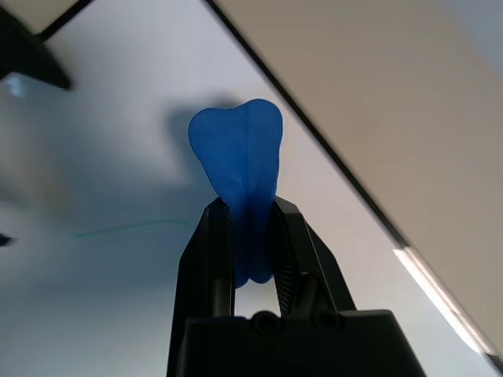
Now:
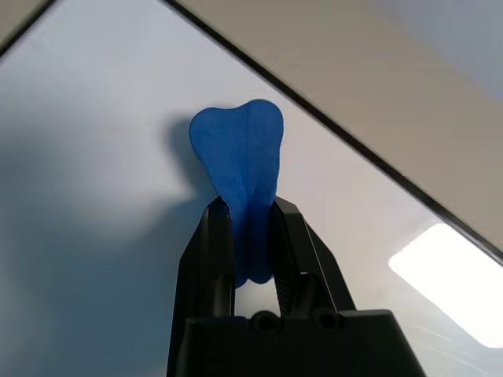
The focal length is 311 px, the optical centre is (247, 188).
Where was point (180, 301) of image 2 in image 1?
on the gripper
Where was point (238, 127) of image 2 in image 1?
moved
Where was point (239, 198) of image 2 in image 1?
moved
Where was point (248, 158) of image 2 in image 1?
moved
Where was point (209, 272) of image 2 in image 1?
on the gripper
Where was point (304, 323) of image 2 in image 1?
on the gripper
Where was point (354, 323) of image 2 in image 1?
on the gripper
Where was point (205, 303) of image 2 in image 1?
on the gripper
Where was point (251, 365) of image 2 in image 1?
on the gripper
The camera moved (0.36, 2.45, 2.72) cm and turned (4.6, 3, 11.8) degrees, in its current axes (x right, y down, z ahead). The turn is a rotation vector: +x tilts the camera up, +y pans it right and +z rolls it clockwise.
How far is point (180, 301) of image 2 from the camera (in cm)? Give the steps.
In image 1: it moves with the camera, so can't triangulate
Estimated depth ~ 7.7 cm
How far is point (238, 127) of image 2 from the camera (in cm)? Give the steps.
In image 1: it moved, so can't triangulate
Estimated depth ~ 12.5 cm
